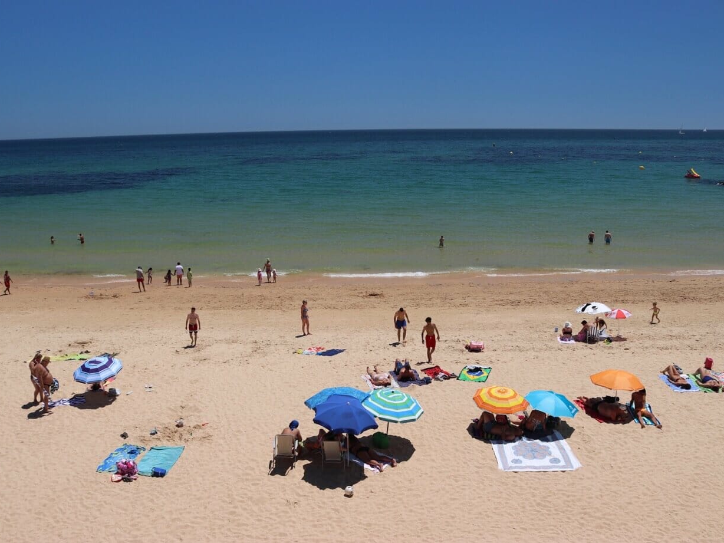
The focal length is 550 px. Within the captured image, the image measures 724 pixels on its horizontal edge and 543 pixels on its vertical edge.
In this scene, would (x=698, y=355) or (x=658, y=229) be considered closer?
(x=698, y=355)

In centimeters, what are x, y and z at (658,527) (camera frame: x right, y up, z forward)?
(429, -372, 798)

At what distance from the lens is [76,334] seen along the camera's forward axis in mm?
16587

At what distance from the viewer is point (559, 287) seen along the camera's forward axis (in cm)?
2250

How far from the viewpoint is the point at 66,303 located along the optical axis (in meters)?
21.0

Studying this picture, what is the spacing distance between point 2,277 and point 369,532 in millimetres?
24913

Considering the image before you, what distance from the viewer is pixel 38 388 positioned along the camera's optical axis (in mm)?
11369

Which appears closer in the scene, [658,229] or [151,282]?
[151,282]

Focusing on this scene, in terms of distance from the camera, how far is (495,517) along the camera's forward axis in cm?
823

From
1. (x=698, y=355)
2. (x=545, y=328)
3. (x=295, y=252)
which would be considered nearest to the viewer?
(x=698, y=355)

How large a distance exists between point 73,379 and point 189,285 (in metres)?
11.2

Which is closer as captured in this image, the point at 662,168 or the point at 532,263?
the point at 532,263

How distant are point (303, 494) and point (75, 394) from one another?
20.9 ft

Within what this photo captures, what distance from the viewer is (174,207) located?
43.8 metres

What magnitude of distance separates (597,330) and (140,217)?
34.0m

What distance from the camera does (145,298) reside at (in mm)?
21728

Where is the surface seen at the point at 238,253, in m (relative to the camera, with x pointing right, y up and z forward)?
(-6.71, 0.96, 29.78)

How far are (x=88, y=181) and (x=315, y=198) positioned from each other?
105 ft

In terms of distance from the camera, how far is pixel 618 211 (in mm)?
40082

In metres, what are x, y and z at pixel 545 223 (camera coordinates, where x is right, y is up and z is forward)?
(12.09, 3.15, 36.33)

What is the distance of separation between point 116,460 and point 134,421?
1459 mm

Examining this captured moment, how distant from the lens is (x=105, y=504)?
8.48m

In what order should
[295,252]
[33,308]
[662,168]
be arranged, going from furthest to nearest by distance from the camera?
[662,168] > [295,252] > [33,308]
